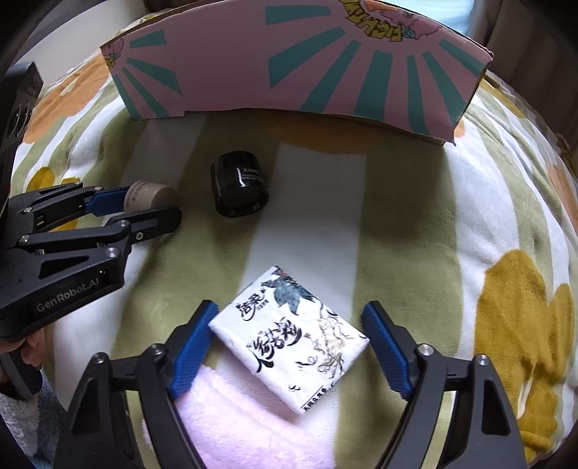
What distance is the white tissue pack @ (289, 339) from the camera at in centimetres? Answer in a sentence.
Answer: The white tissue pack @ (289, 339) sits 9.2 cm from the camera.
Let me know the depth of the floral blanket @ (451, 216). [centimetres] Answer in a sentence.
Answer: Relative to the camera, the floral blanket @ (451, 216) sits at a depth of 13.0 cm.
How far off is the spot at (264, 353) from whoever took this picture in centimetres? Answer in a sentence.
Answer: From the viewpoint of this photo, the spot at (264, 353) is 9.0 cm away.
camera distance: the spot at (347, 207) less than the spot at (358, 319)? Reply YES or NO.
Answer: NO.
The spot at (459, 229) farther than the spot at (110, 265) by in centimetres? Answer in a sentence.
Answer: The depth of the spot at (459, 229) minus the depth of the spot at (110, 265) comes out to 4.6 cm.
What is the range offset of the spot at (343, 302) behind the spot at (288, 341) in centimetres? Answer in a sentence.
Answer: Along the depth axis, the spot at (343, 302) lies beyond the spot at (288, 341) by 2.9 cm.
How far is the floral blanket @ (451, 216) to the white tissue pack @ (289, 339) in centimetres? Answer in a sentence.
Answer: In the real scene, the floral blanket @ (451, 216) and the white tissue pack @ (289, 339) are separated by 14.0 cm, point to point.
